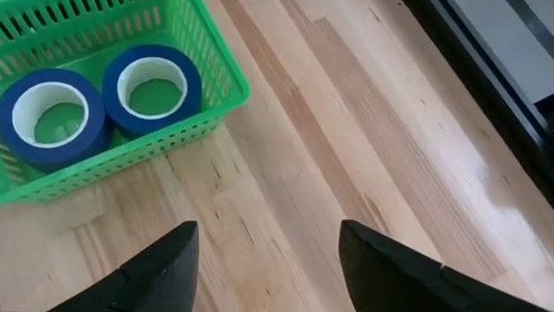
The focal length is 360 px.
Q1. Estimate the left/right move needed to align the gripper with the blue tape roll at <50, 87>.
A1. Should be 0.126 metres left.

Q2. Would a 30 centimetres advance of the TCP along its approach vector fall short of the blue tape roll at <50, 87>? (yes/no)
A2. no

